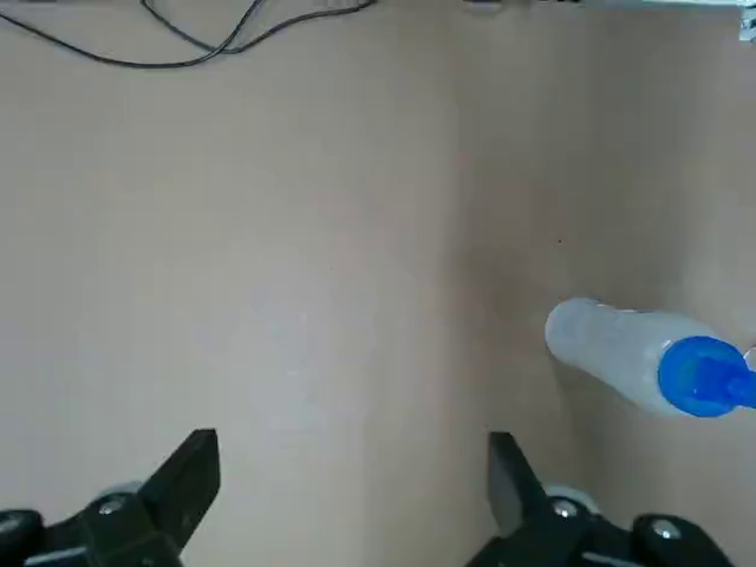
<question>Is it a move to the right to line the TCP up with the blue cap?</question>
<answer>Yep</answer>
